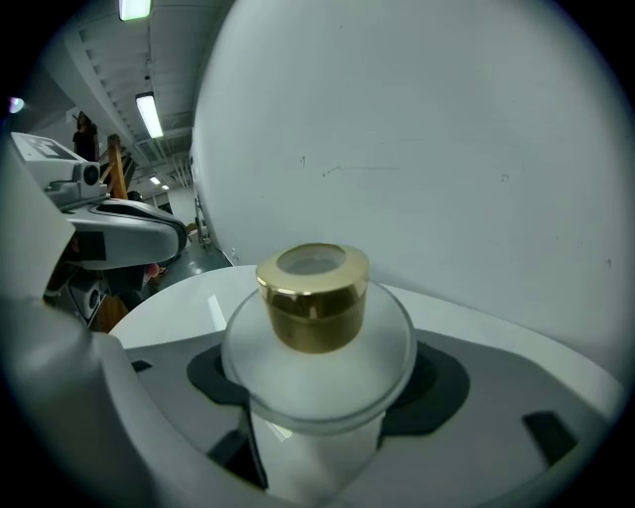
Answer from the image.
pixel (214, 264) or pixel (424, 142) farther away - pixel (214, 264)
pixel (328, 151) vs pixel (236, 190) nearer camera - pixel (328, 151)
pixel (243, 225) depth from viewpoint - 755 mm
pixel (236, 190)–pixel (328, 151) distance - 613 mm
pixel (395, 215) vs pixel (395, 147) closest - pixel (395, 147)
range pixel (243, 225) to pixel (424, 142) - 820 mm
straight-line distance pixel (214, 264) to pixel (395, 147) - 3061 mm
